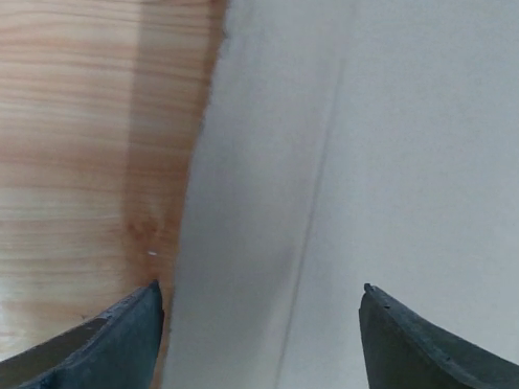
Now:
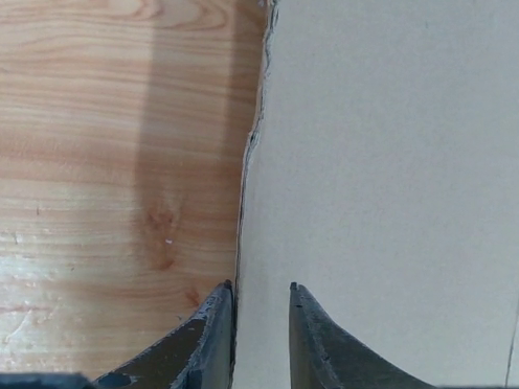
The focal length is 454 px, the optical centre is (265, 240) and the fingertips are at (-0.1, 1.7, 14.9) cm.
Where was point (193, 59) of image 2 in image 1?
[182, 40]
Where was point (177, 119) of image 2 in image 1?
[164, 112]
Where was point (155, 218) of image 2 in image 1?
[136, 226]
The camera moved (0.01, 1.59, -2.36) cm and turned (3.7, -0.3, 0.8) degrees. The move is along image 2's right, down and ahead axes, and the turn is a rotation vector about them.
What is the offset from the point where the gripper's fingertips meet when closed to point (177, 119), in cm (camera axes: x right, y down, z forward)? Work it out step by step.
In image 1: (164, 112)
Lens distortion: small
With the camera's turn undone = (164, 112) rotated by (-3.7, 0.3, -0.8) degrees = (167, 145)
Shift in y = 145 - 119 = 26 px
Pixels from centre = 145 - 240 = -95 px
Depth = (focal length * move down - pixels from centre * move ahead) / shift = (454 * 1.59 - (-95) * (-2.36)) / 26 = (721.86 - 224.2) / 26 = 497.66 / 26 = 19.1 cm
Right of the camera = (x - centre x) * depth / focal length = (177 - 265) * 19.1 / 454 = -3.7 cm
Down from the camera = (y - centre y) * depth / focal length = (119 - 240) * 19.1 / 454 = -5.1 cm
From the fingertips = (right, down, depth) - fingertips = (-3.7, -5.1, 19.1) - (-0.1, 1.7, 14.9) = (-3.6, -6.8, 4.2) cm
Between the fingers? no
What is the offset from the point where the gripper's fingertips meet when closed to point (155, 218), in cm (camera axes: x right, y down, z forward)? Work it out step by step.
In image 1: (136, 226)
Lens distortion: small
With the camera's turn undone = (136, 226) rotated by (-3.7, 0.3, -0.8) degrees = (139, 257)
Shift in y = 257 - 218 = 39 px
Pixels from centre = 257 - 240 = 17 px
Depth = (focal length * move down - pixels from centre * move ahead) / shift = (454 * 1.59 - 17 * (-2.36)) / 39 = (721.86 - (-40.12)) / 39 = 761.98 / 39 = 19.5 cm
Right of the camera = (x - centre x) * depth / focal length = (155 - 265) * 19.5 / 454 = -4.7 cm
Down from the camera = (y - centre y) * depth / focal length = (218 - 240) * 19.5 / 454 = -0.9 cm
From the fingertips = (right, down, depth) - fingertips = (-4.7, -0.9, 19.5) - (-0.1, 1.7, 14.9) = (-4.6, -2.6, 4.6) cm
Between the fingers? no
